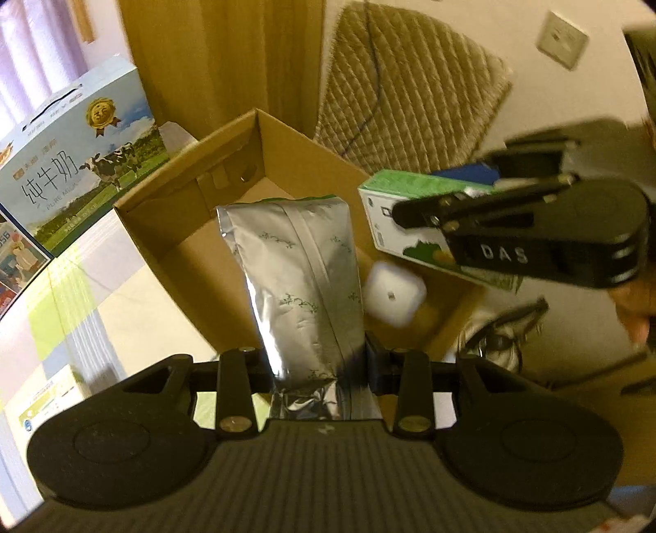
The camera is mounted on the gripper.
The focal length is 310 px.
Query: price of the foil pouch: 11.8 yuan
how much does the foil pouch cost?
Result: 11.8 yuan
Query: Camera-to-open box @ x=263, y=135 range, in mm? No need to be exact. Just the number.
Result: 376
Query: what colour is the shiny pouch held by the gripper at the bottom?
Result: the pouch is silver with small green markings.
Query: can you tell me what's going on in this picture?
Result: a black gripper is holding a shiny foil pouch over an open cardboard box, with a second gripper on the right and a carton with a cow on it sitting on a checkered cloth at the left.
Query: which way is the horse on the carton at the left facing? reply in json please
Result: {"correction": "the animal on the carton is a black and white cow, not a horse", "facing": "left"}
